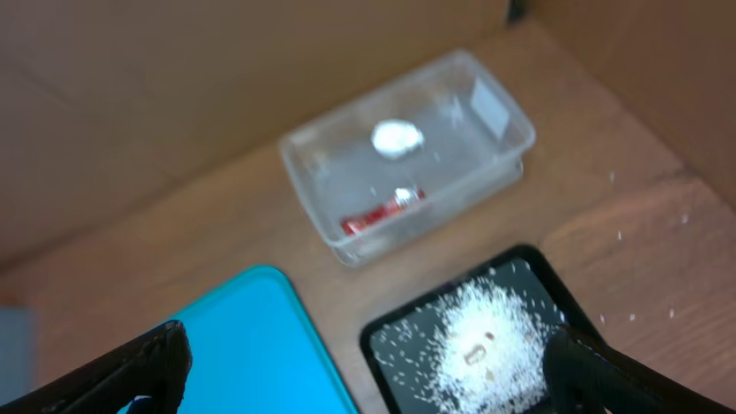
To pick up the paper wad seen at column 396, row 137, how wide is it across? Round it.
7 cm
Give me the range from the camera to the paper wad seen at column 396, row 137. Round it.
60 cm
